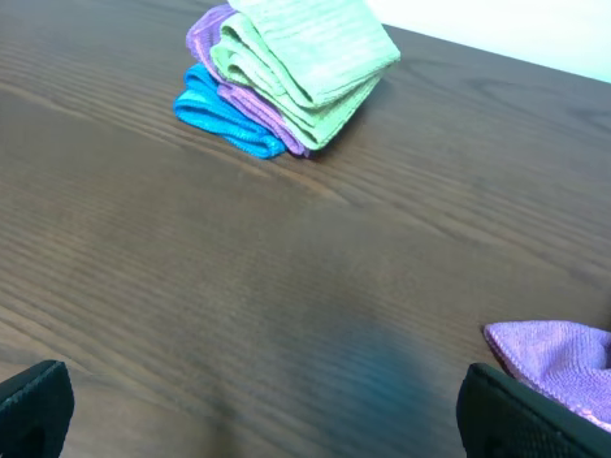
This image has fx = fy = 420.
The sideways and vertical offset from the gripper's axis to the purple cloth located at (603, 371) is 6.6 in to the right and 3.0 in down.
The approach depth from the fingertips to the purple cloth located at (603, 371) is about 3.3 in.
